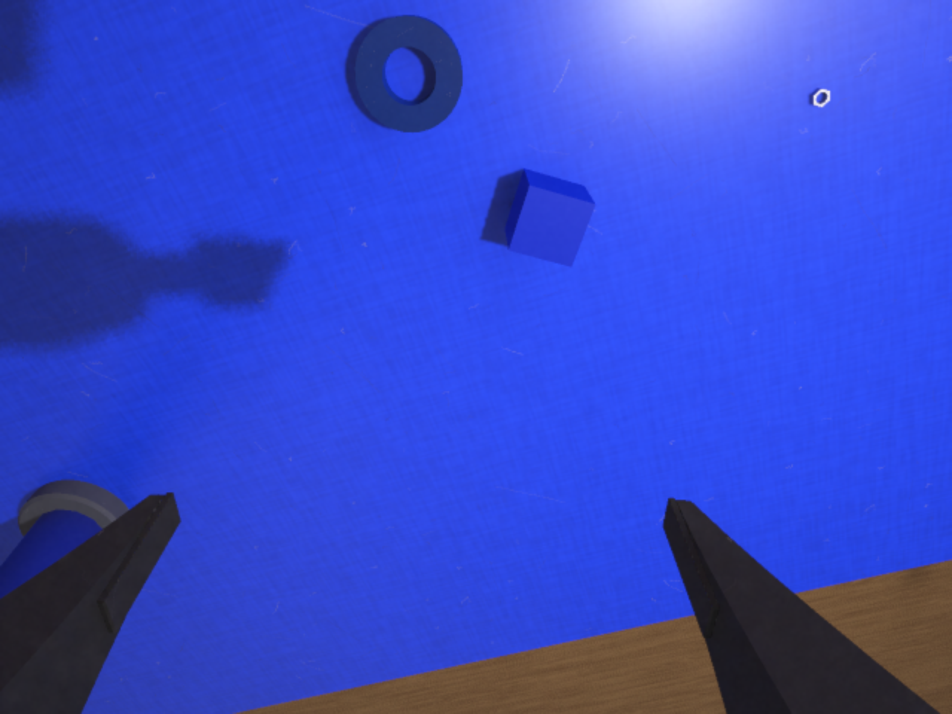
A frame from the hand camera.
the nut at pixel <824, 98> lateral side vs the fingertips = right
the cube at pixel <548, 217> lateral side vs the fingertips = right
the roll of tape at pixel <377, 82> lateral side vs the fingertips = left
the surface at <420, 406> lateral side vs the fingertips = left
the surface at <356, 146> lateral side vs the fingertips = left
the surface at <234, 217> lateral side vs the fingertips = left
